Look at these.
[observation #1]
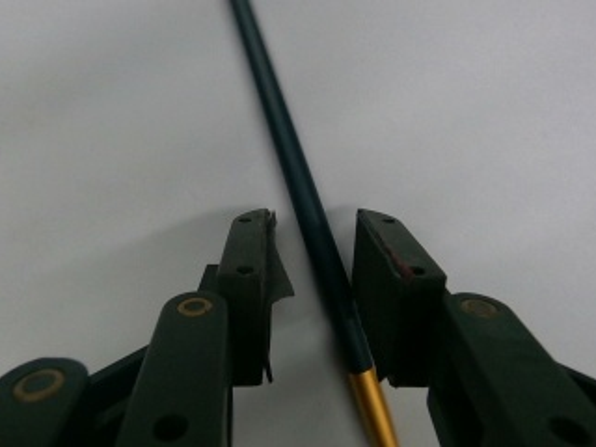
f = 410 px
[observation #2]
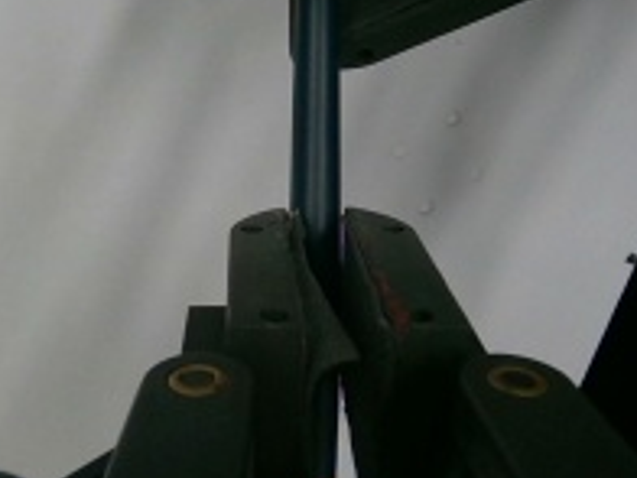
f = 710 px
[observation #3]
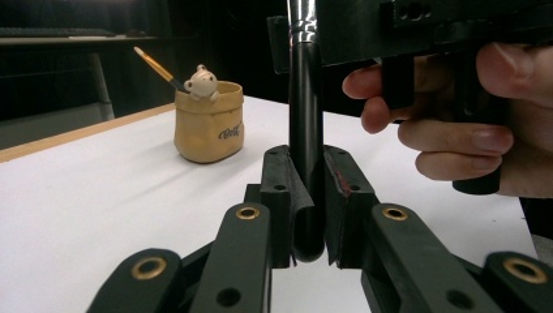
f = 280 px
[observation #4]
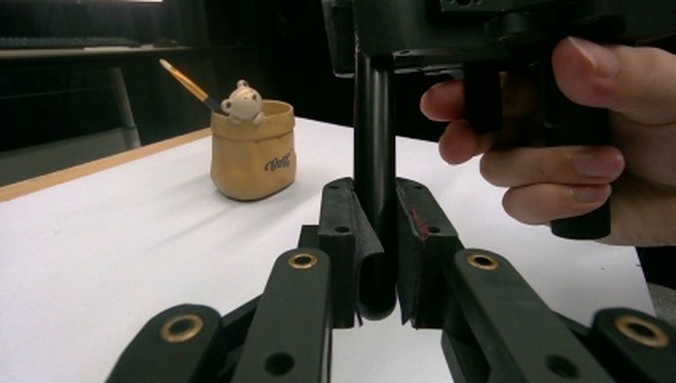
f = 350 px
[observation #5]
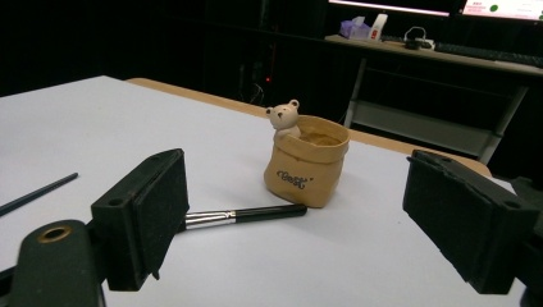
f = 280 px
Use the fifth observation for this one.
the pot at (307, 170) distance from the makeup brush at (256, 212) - 6.4 cm.
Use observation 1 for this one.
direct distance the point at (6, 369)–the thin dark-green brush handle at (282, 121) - 10.0 cm.
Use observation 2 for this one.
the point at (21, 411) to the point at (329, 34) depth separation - 8.3 cm.
